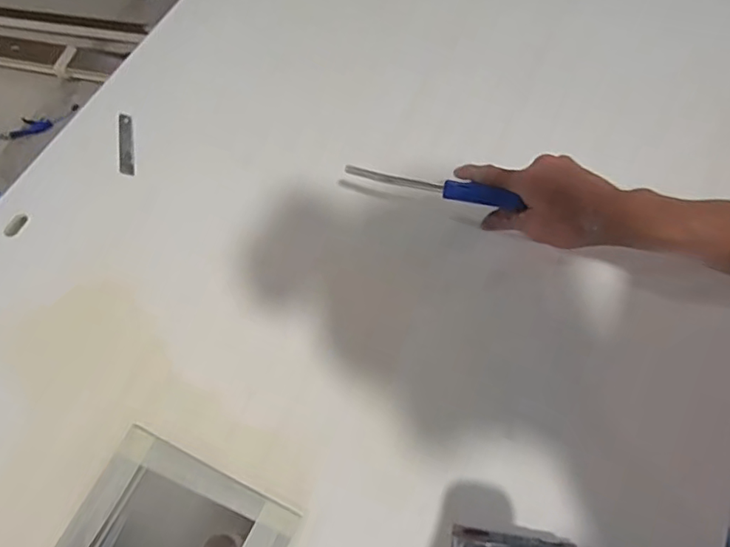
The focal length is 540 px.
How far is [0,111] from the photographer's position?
2.219 m

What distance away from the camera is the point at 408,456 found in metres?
0.497

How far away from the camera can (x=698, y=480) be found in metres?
0.470

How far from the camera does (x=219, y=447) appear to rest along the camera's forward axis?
503 mm

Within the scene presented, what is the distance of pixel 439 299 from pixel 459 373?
0.079 m

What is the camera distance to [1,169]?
195.8cm

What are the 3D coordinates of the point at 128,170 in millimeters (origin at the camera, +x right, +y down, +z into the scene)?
(-293, -128, 666)

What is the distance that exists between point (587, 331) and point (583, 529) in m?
0.188

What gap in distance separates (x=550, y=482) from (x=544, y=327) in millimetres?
153

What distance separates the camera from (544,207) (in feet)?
1.498

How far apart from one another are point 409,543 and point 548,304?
26.9 centimetres

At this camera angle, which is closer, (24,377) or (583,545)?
(583,545)

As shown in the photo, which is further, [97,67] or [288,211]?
[97,67]

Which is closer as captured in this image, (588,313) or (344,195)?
(588,313)

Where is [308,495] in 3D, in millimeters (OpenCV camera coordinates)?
(-50, 198, 479)

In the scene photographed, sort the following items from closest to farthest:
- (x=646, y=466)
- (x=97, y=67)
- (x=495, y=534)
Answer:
1. (x=495, y=534)
2. (x=646, y=466)
3. (x=97, y=67)

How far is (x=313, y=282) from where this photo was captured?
0.577 metres

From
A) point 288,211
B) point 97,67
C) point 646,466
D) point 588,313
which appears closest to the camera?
point 646,466

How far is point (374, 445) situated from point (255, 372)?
0.453 feet

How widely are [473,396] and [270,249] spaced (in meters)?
0.263

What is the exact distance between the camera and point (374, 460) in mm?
495

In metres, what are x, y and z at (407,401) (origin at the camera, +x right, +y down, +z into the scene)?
(0.041, 0.124, 0.523)

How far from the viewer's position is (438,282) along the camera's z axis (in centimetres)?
57.2
